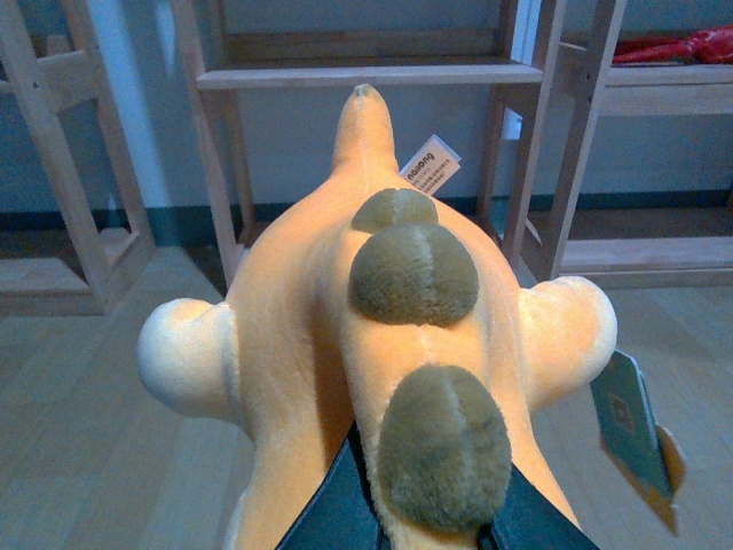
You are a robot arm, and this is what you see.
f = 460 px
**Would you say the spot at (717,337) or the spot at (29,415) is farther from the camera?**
the spot at (717,337)

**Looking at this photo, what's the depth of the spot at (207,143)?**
~85.1 cm

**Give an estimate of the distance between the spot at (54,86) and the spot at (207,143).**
~31.2 cm

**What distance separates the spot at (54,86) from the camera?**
~85.1 cm

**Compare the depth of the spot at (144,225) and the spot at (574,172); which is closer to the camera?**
the spot at (574,172)

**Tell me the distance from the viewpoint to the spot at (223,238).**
~96.6 cm

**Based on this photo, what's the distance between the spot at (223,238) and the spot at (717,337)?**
~103.7 cm

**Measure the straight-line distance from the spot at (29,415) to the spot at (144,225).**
~57.1 cm

